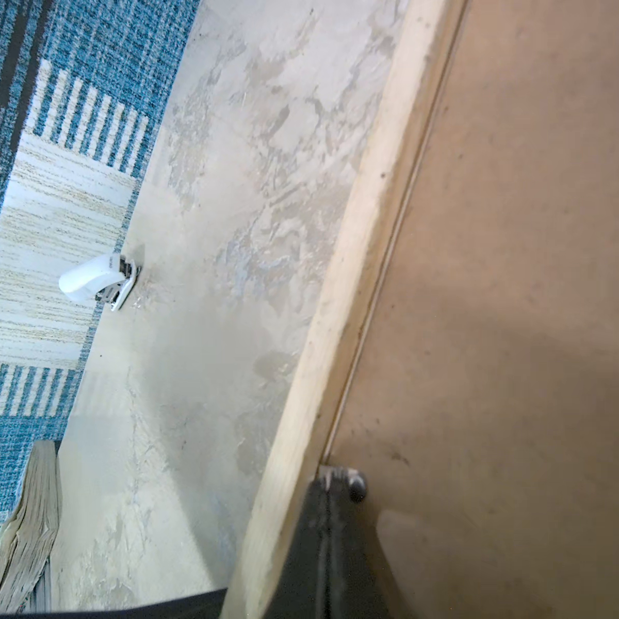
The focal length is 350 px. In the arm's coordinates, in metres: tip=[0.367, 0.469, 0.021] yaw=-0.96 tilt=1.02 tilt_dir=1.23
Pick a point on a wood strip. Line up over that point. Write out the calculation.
Wood strip: at (385, 175)
Where the gripper would land: (352, 497)
Gap right in the image: about 0.025 m
Gap up in the image: about 0.086 m
Image right, in the arm's axes = (cos(yaw), sin(yaw)) = (cos(-0.96), sin(-0.96)) = (0.574, -0.819)
Image up, in the arm's axes = (-sin(yaw), cos(yaw)) = (0.819, 0.574)
Move = gap right * image right + gap up * image up = 0.025 * (0.574, -0.819) + 0.086 * (0.819, 0.574) = (0.085, 0.029) m
New position = tip + move = (0.367, 0.469) + (0.085, 0.029) = (0.452, 0.498) m
Length of the move = sqrt(0.085^2 + 0.029^2) = 0.090 m
Lined up before moving (within 0.02 m)? 0.090 >= 0.02, so no
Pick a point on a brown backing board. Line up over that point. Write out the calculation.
Brown backing board: at (581, 430)
Where the gripper would land: (352, 497)
Gap right in the image: about 0.060 m
Gap up in the image: about 0.018 m
Image right, in the arm's axes = (cos(yaw), sin(yaw)) = (cos(-0.96), sin(-0.96)) = (0.574, -0.819)
Image up, in the arm's axes = (-sin(yaw), cos(yaw)) = (0.819, 0.574)
Move = gap right * image right + gap up * image up = 0.060 * (0.574, -0.819) + 0.018 * (0.819, 0.574) = (0.049, -0.039) m
New position = tip + move = (0.367, 0.469) + (0.049, -0.039) = (0.416, 0.430) m
Length of the move = sqrt(0.049^2 + (-0.039)^2) = 0.063 m
Lined up before moving (within 0.02 m)? 0.063 >= 0.02, so no
